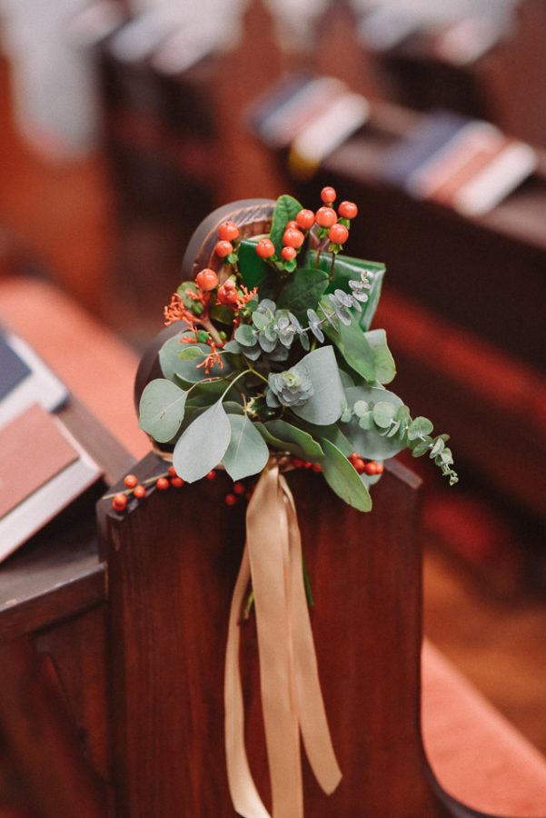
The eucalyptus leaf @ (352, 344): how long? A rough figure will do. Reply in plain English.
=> Tip to tip, the eucalyptus leaf @ (352, 344) measures about 7 centimeters.
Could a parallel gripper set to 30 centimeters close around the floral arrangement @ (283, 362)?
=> yes
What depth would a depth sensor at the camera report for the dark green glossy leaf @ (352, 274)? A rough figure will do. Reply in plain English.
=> The distance between the camera and the dark green glossy leaf @ (352, 274) comes out to 99 centimeters.
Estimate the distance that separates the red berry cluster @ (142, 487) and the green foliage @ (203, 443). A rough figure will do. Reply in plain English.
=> Measured point to point, the red berry cluster @ (142, 487) and the green foliage @ (203, 443) are 8 centimeters apart.
